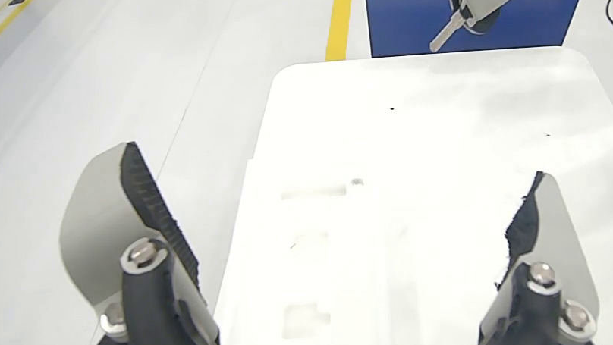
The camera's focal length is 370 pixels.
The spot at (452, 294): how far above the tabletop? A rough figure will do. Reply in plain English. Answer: Its height is 0 cm.
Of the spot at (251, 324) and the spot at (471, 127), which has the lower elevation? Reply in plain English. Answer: The spot at (471, 127) is lower.
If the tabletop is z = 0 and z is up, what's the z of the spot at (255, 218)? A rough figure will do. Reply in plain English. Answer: Its height is 4 cm.
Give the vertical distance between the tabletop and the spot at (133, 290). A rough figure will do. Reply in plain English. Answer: Its height is 39 cm.
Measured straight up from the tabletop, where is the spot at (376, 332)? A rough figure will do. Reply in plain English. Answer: It's 4 cm up.
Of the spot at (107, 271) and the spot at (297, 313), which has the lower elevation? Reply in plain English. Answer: The spot at (297, 313) is lower.
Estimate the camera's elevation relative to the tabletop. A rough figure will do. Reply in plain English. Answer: It's 46 cm up.
